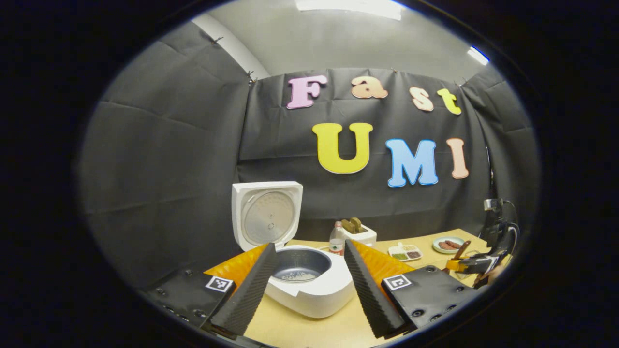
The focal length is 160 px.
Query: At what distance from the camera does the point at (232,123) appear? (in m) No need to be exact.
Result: 0.94 metres.
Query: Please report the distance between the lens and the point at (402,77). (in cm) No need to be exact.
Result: 82 centimetres.
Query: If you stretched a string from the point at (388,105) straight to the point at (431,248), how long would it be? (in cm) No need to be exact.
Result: 105 centimetres.
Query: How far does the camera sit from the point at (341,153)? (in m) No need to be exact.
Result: 0.89 metres.
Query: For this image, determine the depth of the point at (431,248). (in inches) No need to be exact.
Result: 22 inches.
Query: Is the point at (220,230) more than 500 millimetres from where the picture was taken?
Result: Yes.
